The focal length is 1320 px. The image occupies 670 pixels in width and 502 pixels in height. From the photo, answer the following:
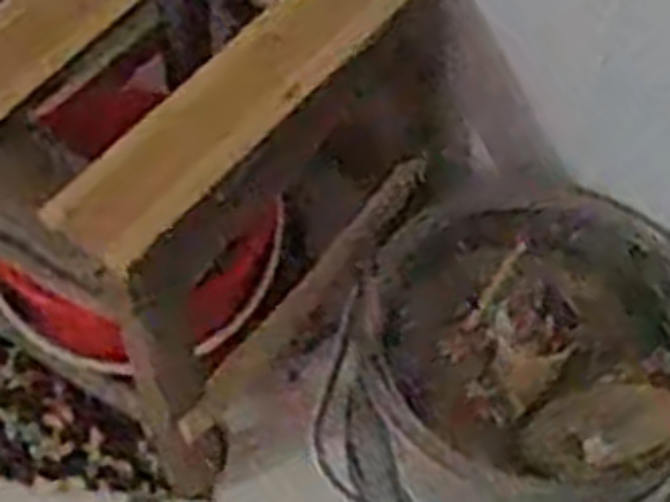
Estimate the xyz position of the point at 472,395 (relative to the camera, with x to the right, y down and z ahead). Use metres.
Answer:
(0.117, 0.123, 1.118)

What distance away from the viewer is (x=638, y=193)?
1181mm

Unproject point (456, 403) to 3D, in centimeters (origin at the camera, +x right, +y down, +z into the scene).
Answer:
(10.3, 13.0, 111.5)

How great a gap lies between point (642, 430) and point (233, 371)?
14.44 inches

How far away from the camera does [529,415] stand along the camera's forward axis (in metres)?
1.12

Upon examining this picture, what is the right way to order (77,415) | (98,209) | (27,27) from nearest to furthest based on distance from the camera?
(98,209) < (27,27) < (77,415)

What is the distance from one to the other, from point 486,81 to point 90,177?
372mm

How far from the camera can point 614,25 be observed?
3.681 feet

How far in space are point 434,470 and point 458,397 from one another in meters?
0.07

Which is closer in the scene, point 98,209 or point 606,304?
point 98,209

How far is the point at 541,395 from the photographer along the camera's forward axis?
112.2 centimetres

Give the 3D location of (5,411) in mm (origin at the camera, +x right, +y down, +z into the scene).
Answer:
(-305, 149, 1235)

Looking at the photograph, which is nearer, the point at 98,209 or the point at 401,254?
the point at 98,209

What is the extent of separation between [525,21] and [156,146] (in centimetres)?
35.7

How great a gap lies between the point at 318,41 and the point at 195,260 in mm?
215

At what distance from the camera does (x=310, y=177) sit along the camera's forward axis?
1.14 meters

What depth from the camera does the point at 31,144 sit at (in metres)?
1.07

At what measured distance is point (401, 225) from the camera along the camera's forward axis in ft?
3.85

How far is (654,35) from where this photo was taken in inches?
44.89

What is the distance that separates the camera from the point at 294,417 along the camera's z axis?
1.22 meters

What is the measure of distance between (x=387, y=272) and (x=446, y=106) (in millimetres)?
155

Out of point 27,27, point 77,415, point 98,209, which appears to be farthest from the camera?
point 77,415

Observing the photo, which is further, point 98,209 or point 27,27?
point 27,27
